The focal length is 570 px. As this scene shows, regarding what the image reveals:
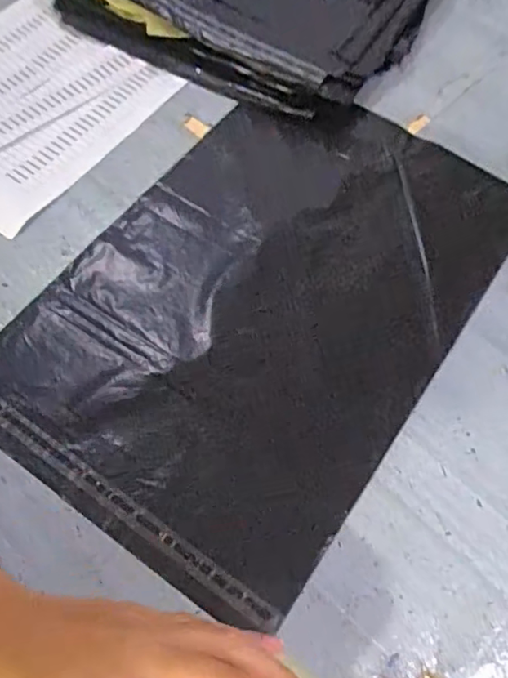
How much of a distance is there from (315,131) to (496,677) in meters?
0.460

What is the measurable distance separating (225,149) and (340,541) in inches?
14.16

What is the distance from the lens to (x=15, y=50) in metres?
0.582

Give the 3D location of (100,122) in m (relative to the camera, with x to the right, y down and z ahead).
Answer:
(-0.144, -0.198, 0.540)

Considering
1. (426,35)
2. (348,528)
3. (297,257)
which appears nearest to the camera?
(348,528)

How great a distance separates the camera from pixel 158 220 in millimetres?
489

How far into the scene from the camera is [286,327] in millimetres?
446

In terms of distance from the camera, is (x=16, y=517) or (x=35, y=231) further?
(x=35, y=231)

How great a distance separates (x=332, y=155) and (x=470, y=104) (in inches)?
6.06

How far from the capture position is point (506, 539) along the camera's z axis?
15.48 inches

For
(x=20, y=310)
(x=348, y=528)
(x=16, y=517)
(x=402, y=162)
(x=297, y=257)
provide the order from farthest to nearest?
1. (x=402, y=162)
2. (x=297, y=257)
3. (x=20, y=310)
4. (x=348, y=528)
5. (x=16, y=517)

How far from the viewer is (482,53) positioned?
25.88 inches

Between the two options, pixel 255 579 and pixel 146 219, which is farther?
pixel 146 219

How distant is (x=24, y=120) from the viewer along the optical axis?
530 mm

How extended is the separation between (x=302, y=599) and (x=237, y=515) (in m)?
0.065

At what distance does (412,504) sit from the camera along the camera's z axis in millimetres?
393

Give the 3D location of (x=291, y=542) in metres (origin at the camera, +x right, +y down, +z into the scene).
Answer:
(0.024, 0.133, 0.364)

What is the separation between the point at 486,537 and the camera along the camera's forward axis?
392 mm

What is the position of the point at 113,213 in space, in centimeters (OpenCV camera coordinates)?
(-12.0, -10.4, 48.6)

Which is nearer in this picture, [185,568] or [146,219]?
[185,568]

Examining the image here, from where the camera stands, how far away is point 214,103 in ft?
1.875

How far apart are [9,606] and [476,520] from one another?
0.306 m

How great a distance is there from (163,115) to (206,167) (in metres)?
0.075
